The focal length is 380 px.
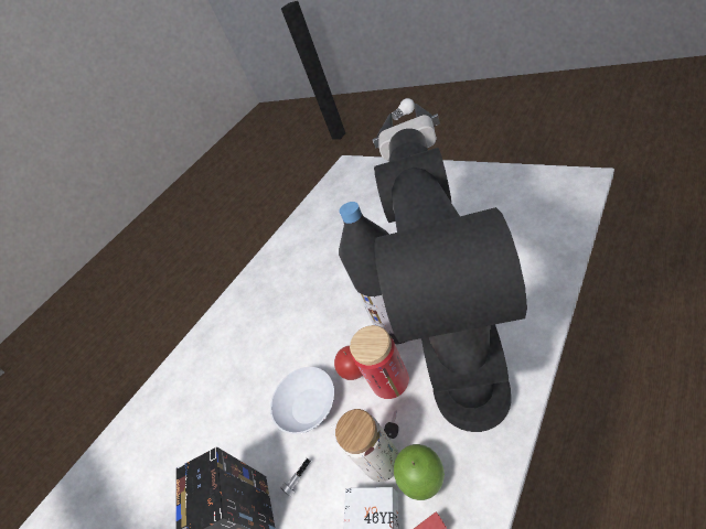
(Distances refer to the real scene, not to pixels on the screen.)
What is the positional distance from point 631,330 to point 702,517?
520 mm

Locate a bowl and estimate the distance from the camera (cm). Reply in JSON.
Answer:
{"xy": [302, 400], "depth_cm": 72.4}

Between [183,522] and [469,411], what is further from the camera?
[469,411]

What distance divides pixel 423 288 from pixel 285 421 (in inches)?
20.54

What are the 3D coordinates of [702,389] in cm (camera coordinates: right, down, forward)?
(98.2, 35.2, 108.2)

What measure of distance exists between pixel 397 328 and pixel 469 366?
0.696ft

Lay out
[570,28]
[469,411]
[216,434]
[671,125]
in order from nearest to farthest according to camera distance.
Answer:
[469,411] → [216,434] → [671,125] → [570,28]

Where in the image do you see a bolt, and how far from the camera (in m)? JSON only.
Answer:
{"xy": [295, 478], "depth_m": 0.620}

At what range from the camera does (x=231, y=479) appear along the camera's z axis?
54.2 centimetres

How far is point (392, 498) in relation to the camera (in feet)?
1.775

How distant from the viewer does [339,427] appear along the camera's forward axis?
0.522 m

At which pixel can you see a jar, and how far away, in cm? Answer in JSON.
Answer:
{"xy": [380, 362], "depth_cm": 59.0}

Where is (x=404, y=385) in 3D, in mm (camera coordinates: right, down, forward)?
(88, 208, 663)

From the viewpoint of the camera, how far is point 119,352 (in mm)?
1971

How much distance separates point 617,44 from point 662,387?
207.4 centimetres

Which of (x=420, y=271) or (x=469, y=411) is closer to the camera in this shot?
(x=420, y=271)

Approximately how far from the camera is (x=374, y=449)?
20.00 inches

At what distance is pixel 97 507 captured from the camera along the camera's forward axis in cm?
71.4

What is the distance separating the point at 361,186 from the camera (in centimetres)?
114.5

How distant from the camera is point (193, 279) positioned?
7.192ft
